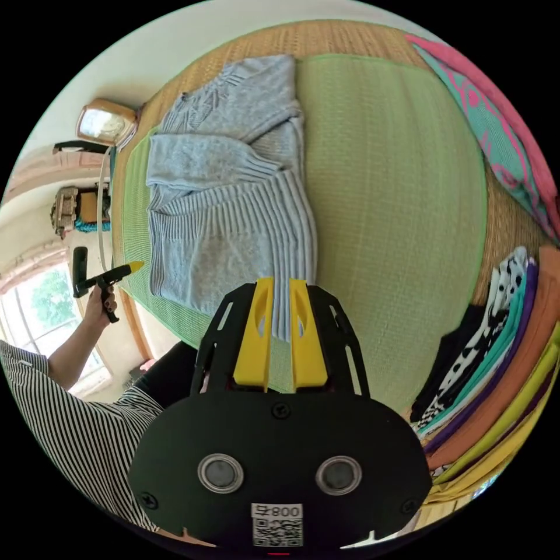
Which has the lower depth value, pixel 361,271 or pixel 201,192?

Pixel 361,271

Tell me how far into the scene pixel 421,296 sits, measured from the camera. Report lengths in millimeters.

169 mm

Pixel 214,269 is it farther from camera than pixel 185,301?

No

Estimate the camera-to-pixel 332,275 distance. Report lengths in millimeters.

214 mm

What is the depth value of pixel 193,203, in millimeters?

269 mm

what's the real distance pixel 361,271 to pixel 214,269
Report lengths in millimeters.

251 mm

